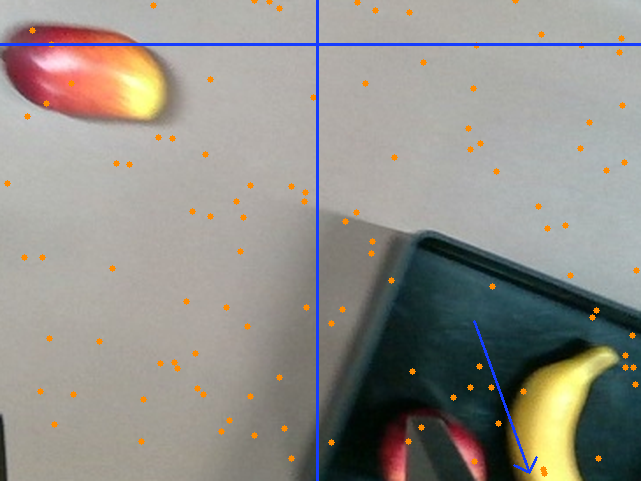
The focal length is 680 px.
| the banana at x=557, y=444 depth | 52 cm |
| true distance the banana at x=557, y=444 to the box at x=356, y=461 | 15 cm |
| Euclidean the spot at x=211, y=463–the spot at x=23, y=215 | 25 cm |
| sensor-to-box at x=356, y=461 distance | 56 cm |
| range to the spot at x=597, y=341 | 55 cm |
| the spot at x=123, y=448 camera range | 54 cm |
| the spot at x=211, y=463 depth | 55 cm |
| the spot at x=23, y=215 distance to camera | 52 cm |
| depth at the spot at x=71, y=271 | 52 cm |
